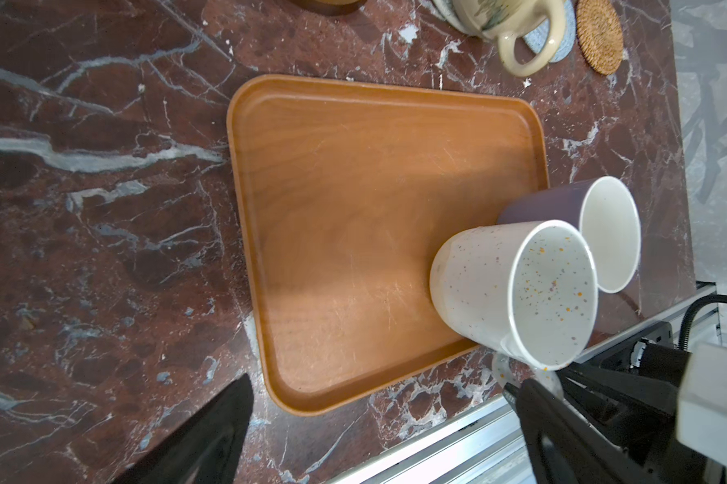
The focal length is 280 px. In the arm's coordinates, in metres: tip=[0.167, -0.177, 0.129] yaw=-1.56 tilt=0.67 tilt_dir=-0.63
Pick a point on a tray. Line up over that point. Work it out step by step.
Tray: pixel (370, 169)
Going straight down, the gripper lands at: (309, 322)
Gap right in the image ≈ 0.047 m
Gap up in the image ≈ 0.111 m
Image right, in the arm's axes = (cos(yaw), sin(yaw)) = (cos(-1.56), sin(-1.56)) = (0.011, -1.000)
Image up, in the arm's axes = (-sin(yaw), cos(yaw)) = (1.000, 0.011)
Move = gap right × image right + gap up × image up = 0.047 × (0.011, -1.000) + 0.111 × (1.000, 0.011) = (0.112, -0.046) m
Goal = tip + move = (0.167, -0.177) + (0.112, -0.046) = (0.279, -0.223) m
Length of the move = √(0.112² + (-0.046)²) = 0.121 m
Lined up before moving (within 0.02 m)? 0.121 ≥ 0.02, so no
